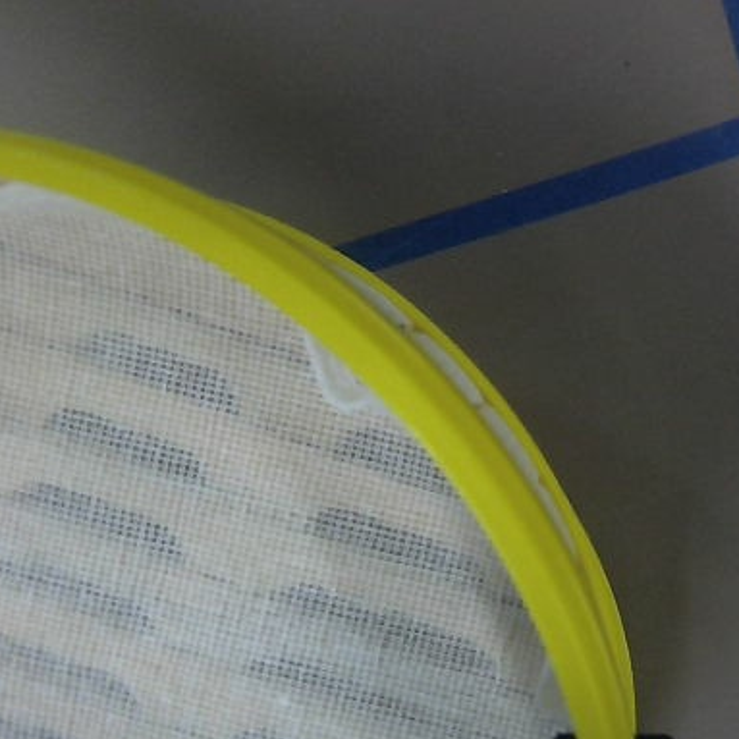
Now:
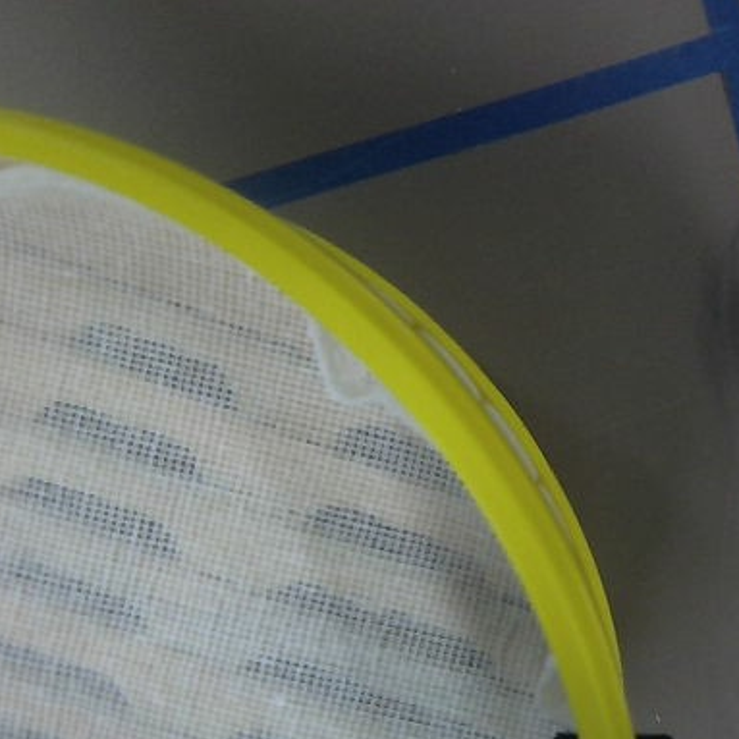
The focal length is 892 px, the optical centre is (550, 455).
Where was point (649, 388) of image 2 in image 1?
[691, 461]
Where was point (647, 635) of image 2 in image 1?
[688, 706]
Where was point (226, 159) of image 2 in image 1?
hidden
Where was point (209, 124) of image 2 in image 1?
[267, 208]
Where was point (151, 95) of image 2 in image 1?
[213, 181]
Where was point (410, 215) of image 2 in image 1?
[457, 293]
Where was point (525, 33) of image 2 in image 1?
[570, 116]
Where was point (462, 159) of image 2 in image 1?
[507, 238]
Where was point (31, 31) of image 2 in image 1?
[103, 123]
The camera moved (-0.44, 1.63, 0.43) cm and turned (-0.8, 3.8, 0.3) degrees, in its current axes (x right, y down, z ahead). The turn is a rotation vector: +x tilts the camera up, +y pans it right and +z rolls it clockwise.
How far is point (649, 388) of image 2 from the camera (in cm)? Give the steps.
In image 1: (691, 461)
Lens distortion: small
With the camera's turn undone = (691, 461) rotated by (0.8, -3.8, -0.3) degrees = (631, 448)
Disparity in y = 448 - 388 = 60 px
Pixels from centre = 448 - 455 = -7 px
Depth = (focal length * move down - pixels from centre * move ahead) / disparity = (892 * 1.63 - (-7) * 0.43) / 60 = (1453.96 - (-3.01)) / 60 = 1456.97 / 60 = 24.3 cm
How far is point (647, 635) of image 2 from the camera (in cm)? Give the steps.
In image 1: (688, 706)
Lens distortion: small
With the camera's turn undone = (688, 706) rotated by (0.8, -3.8, -0.3) degrees = (629, 690)
Disparity in y = 690 - 635 = 55 px
Pixels from centre = 690 - 455 = 235 px
Depth = (focal length * move down - pixels from centre * move ahead) / disparity = (892 * 1.63 - 235 * 0.43) / 55 = (1453.96 - 101.05) / 55 = 1352.91 / 55 = 24.6 cm
